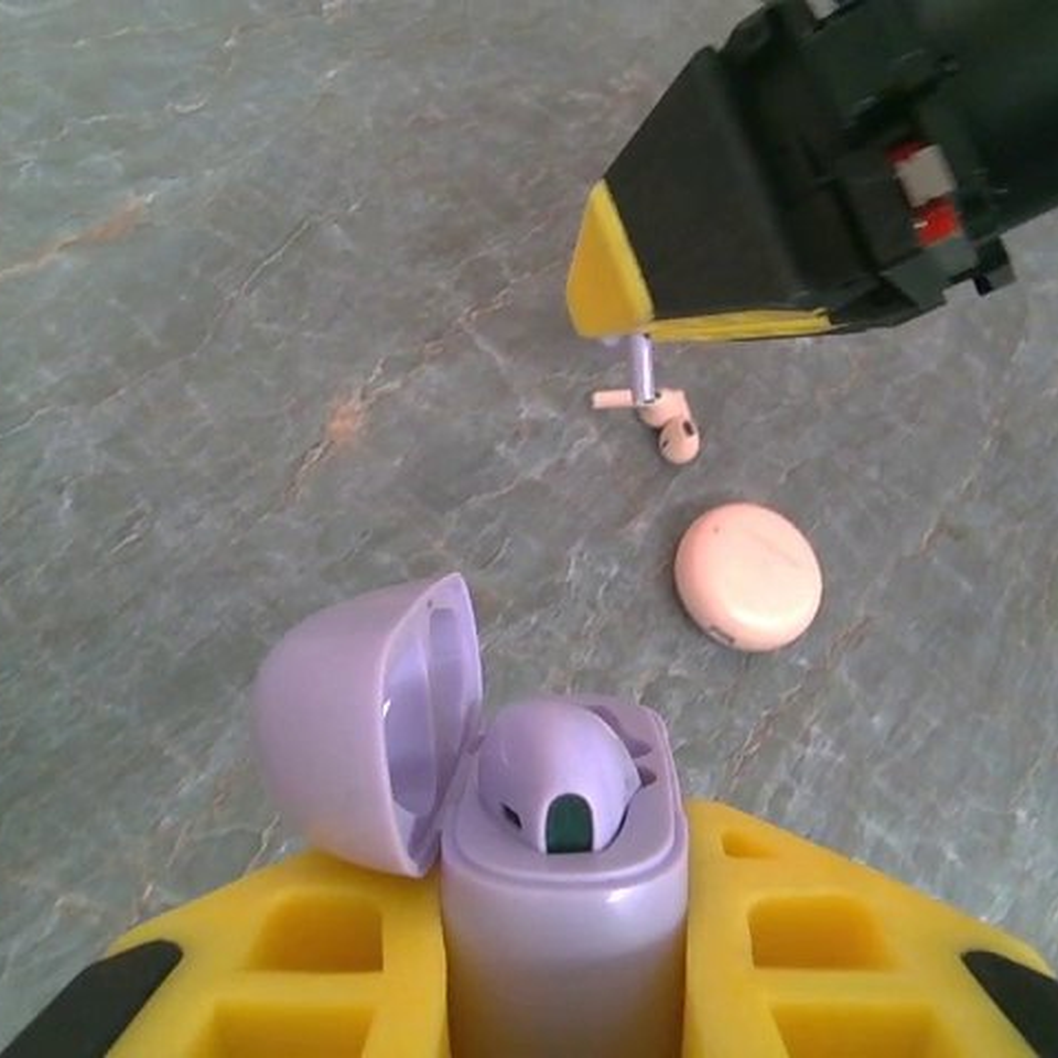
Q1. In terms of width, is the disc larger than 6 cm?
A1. no

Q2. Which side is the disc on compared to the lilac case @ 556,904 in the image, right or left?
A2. right

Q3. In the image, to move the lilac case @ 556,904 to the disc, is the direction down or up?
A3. up

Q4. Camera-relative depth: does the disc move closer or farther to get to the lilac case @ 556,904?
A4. closer

